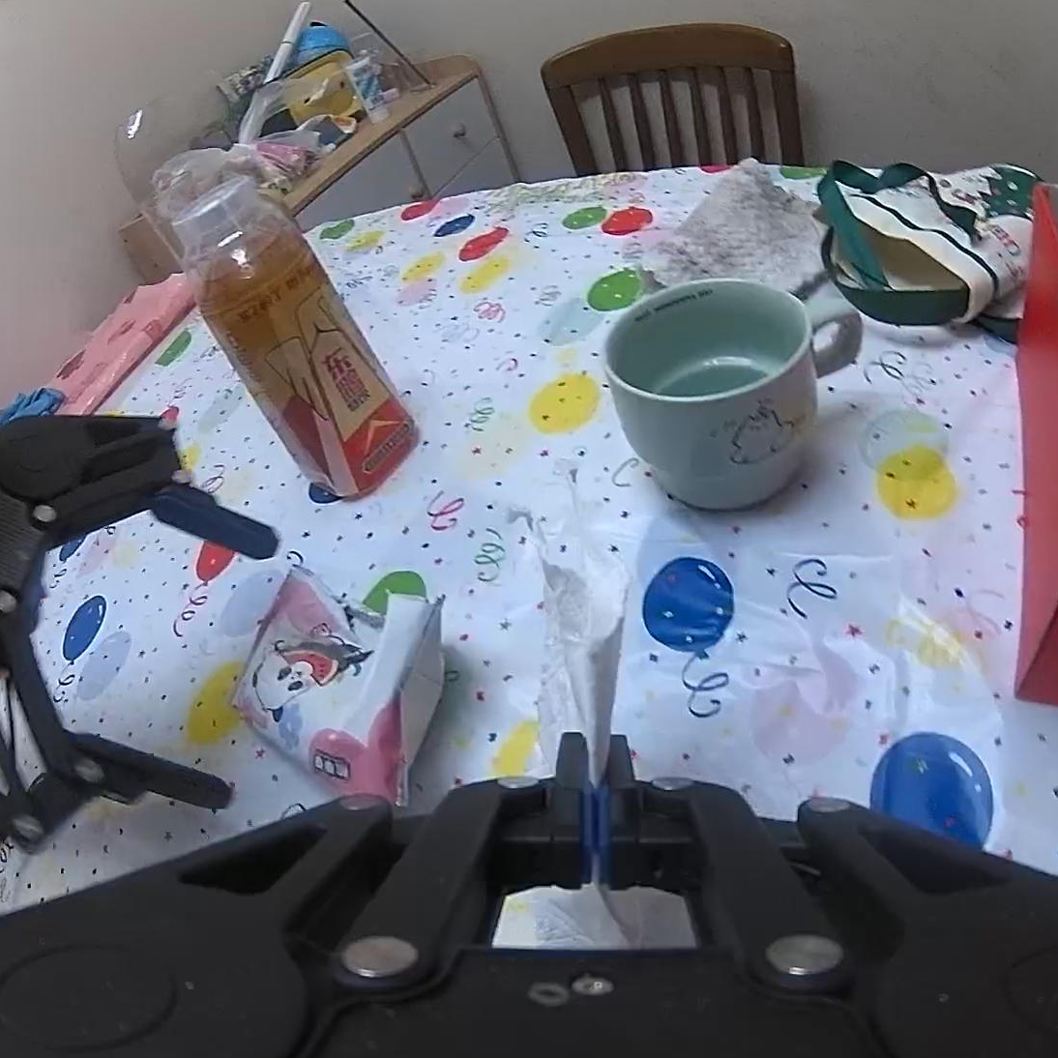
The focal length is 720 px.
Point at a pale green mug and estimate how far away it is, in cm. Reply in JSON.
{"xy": [718, 396], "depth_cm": 25.3}
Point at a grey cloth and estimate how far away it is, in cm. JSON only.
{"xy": [747, 222], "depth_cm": 40.7}
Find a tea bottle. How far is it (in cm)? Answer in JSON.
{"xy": [302, 348], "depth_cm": 32.2}
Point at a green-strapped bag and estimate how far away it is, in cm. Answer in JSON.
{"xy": [921, 232], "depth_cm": 34.5}
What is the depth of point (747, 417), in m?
0.260
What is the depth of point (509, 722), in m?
0.278
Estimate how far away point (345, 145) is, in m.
0.893
